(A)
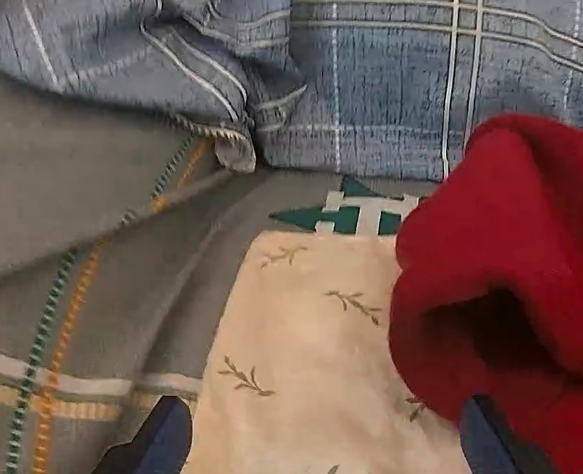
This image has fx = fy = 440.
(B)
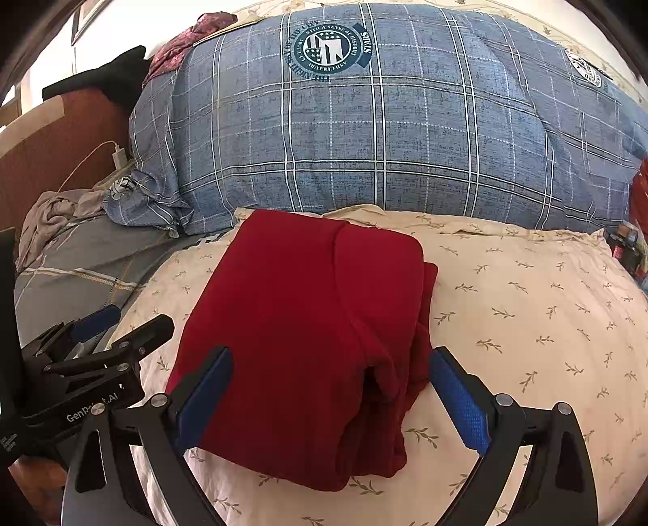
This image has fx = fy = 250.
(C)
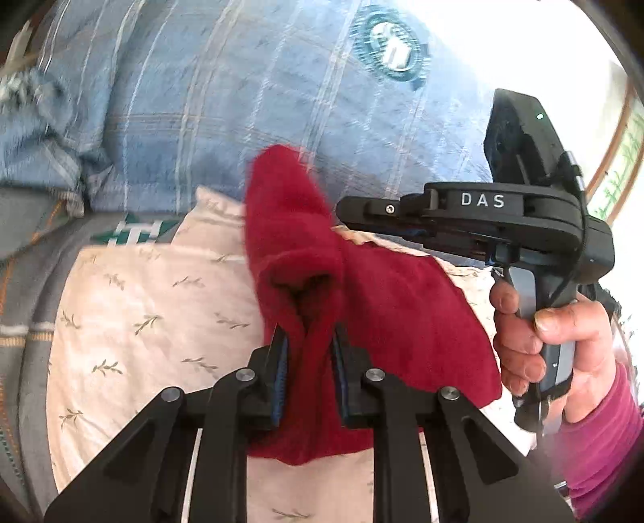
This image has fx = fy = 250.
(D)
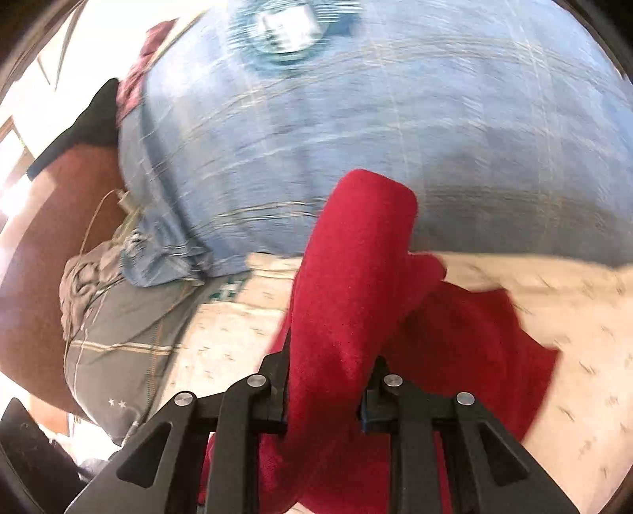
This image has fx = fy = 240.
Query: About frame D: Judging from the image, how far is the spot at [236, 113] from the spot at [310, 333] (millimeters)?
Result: About 302 mm.
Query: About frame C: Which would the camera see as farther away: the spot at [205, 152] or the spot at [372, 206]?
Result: The spot at [205, 152].
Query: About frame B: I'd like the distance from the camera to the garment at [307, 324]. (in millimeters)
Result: About 161 mm.
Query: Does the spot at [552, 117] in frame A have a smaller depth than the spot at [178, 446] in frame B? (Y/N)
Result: N.
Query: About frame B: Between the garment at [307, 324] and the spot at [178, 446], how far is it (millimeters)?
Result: About 117 mm.
